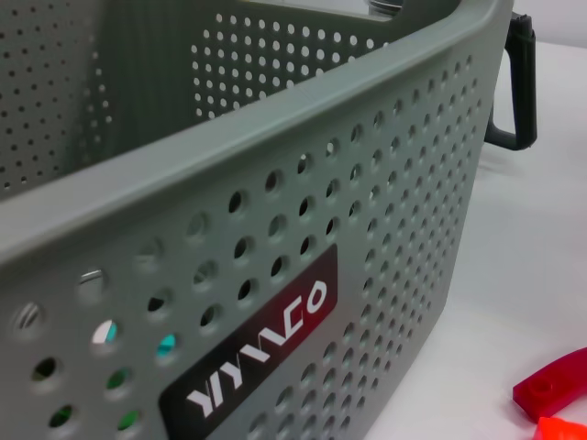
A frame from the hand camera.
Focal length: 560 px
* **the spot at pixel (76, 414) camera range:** 3.5 in
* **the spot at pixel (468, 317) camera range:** 11.4 in
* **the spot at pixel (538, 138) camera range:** 18.7 in
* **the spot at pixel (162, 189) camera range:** 3.1 in
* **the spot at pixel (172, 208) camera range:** 3.5 in
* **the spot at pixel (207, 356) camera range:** 4.3 in
